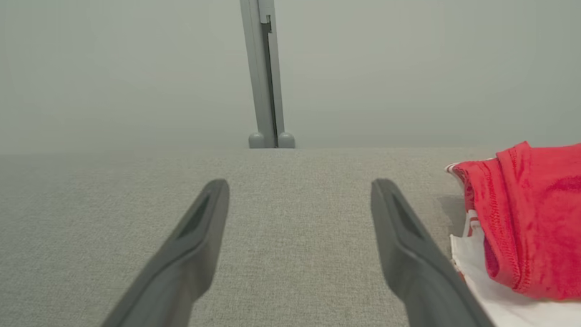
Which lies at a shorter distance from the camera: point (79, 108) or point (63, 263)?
Comparing point (79, 108) with point (63, 263), the nearer to the camera is point (63, 263).
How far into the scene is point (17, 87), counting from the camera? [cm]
In camera coordinates, point (17, 87) has a depth of 86.6 cm.
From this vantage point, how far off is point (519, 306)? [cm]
The distance from the camera to point (519, 306) is 23.6 cm.
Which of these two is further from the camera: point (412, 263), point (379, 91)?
For point (412, 263) versus point (379, 91), the deeper object is point (379, 91).
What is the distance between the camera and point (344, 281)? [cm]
From where the picture was taken, point (344, 281) is about 28.7 cm away.
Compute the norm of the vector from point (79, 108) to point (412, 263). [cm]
In the real scene, point (79, 108) and point (412, 263) are separated by 98.7 cm, point to point.
